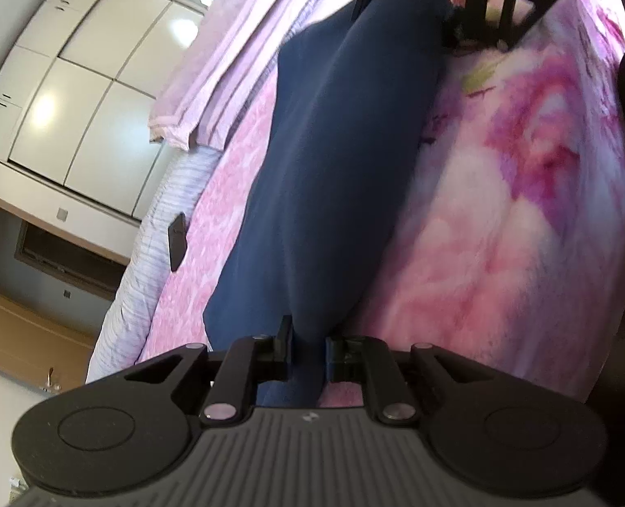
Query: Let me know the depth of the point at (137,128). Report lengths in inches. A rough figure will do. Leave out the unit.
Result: 72
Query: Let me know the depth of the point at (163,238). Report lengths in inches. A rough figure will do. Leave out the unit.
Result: 32
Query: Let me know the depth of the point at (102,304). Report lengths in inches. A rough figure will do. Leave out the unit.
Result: 86
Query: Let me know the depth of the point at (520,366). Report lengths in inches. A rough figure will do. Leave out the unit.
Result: 3
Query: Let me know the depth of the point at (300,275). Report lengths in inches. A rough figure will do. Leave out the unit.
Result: 5
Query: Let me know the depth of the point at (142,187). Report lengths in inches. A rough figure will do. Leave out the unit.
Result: 77
